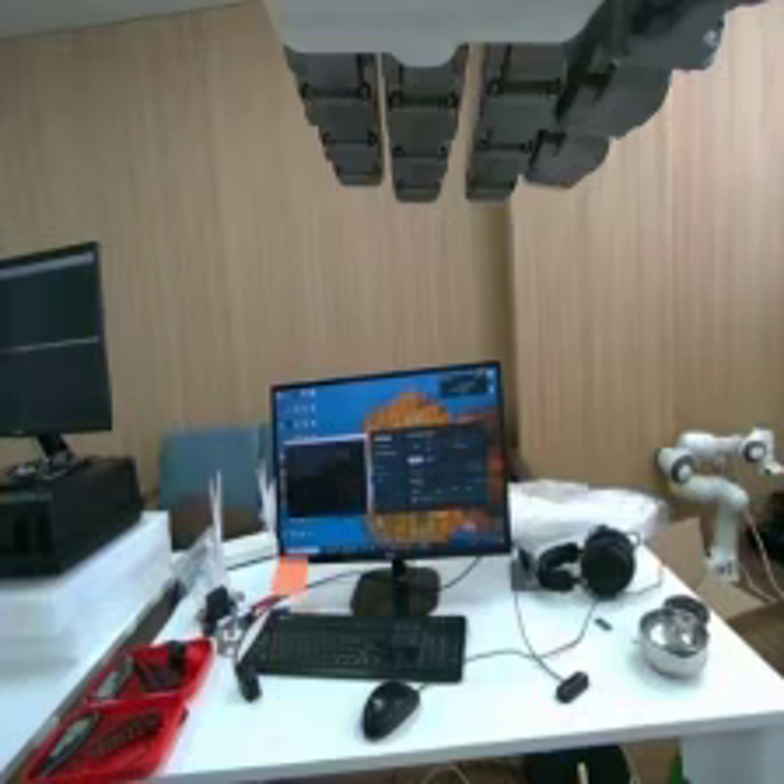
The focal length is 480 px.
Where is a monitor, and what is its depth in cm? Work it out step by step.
Pixel: (393, 467)
Opposite edges: (279, 477), (506, 465)
Size in pixels = √((506 - 279)² + (477 - 465)²) = 227 px
True size ≈ 53.2 cm
Depth = focal length × true size / size in pixels = 480 × 53.2 / 227 = 112.5 cm
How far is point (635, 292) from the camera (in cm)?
247.5
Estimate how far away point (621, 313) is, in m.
2.49
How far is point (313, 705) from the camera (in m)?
0.84
